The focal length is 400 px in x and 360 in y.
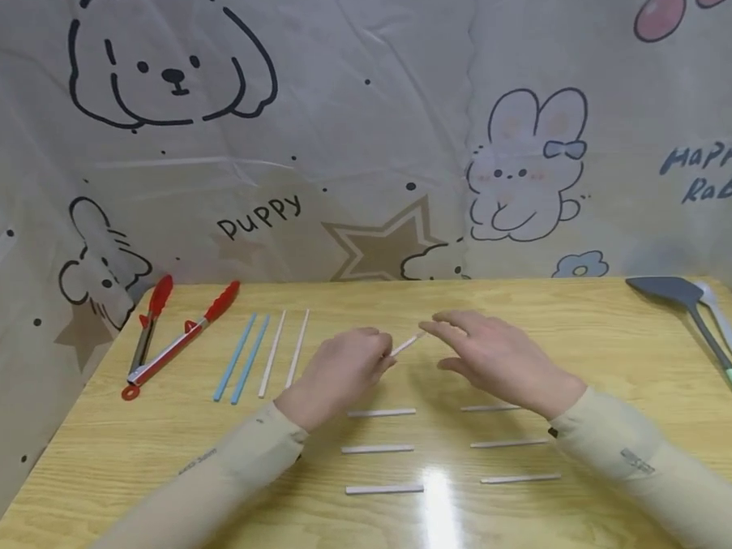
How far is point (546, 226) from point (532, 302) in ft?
0.454

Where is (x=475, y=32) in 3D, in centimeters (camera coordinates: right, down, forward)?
(11.7, -28.5, 42.6)

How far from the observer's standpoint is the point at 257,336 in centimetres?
62.2

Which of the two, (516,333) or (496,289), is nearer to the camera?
(516,333)

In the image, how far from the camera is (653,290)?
64.3 cm

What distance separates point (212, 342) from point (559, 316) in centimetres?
54.1

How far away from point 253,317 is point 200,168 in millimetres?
262

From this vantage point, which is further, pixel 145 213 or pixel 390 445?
pixel 145 213

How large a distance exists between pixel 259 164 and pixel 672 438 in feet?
2.111

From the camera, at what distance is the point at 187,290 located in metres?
0.717

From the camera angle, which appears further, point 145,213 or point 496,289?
point 496,289

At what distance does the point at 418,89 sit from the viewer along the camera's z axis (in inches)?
18.54

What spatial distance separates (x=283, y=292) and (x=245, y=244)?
11.4cm

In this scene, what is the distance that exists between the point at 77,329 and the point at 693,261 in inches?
36.89

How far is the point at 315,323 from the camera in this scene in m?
0.634

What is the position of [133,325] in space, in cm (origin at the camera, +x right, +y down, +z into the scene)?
(-37.4, 9.2, 64.9)

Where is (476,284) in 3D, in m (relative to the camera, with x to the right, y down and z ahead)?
(0.191, 0.020, 0.689)

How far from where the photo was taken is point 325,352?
403 mm

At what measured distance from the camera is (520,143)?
52.3cm

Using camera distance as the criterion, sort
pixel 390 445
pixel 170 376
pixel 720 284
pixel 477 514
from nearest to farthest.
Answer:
pixel 477 514 < pixel 390 445 < pixel 170 376 < pixel 720 284

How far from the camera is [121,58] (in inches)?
17.48

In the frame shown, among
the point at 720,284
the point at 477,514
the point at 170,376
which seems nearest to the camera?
the point at 477,514

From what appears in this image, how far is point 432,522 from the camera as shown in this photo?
408 millimetres
